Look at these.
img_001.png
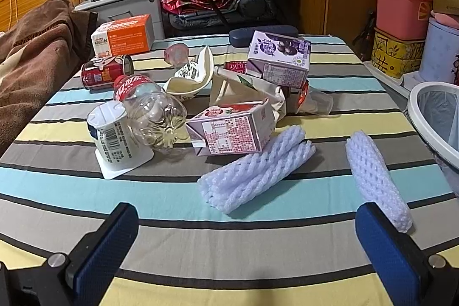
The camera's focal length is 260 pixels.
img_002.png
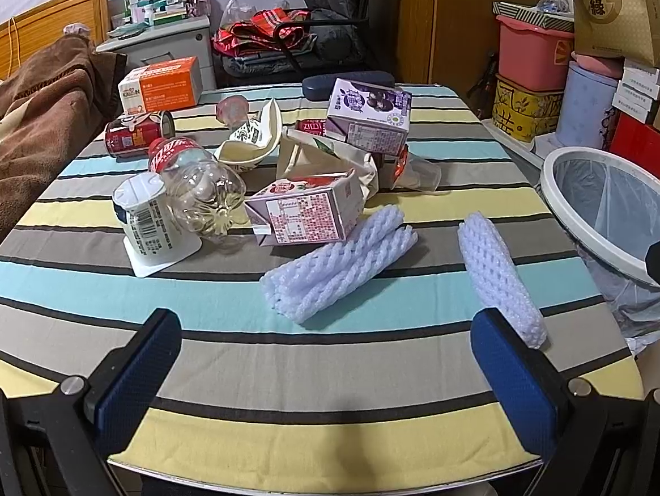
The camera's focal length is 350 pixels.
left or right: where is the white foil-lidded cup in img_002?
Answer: left
